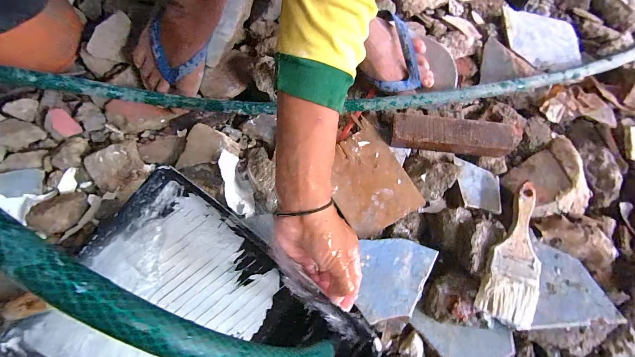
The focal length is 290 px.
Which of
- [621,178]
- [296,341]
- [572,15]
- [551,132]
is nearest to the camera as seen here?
[296,341]

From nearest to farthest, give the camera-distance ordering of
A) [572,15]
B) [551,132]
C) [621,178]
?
[621,178] < [551,132] < [572,15]

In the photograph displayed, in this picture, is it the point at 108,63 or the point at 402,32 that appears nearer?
the point at 402,32

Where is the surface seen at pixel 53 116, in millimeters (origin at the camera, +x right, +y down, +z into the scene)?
(-420, -99, 462)

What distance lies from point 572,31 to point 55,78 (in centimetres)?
80.2

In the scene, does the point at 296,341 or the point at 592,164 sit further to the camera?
the point at 592,164

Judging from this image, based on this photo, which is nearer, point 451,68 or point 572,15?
point 451,68

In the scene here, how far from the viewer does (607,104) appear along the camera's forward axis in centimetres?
49.2

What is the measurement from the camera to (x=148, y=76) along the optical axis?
44.3cm

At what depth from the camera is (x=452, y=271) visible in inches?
15.95

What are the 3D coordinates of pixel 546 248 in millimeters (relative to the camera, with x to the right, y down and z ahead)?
(320, 98, 407)

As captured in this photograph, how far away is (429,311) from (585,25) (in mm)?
600

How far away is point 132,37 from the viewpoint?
0.493 metres

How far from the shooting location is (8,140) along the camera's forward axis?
432mm

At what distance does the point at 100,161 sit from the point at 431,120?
0.507 m

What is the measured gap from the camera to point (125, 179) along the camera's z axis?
0.443m

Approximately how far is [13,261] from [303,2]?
10.05 inches

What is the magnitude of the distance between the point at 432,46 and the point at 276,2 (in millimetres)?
288

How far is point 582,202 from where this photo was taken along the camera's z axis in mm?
430

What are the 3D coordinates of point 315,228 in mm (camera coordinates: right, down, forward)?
(-2, 48, 281)

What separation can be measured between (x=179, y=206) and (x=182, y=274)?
0.299ft

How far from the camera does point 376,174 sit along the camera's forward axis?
0.451 metres

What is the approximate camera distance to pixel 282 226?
0.289 metres
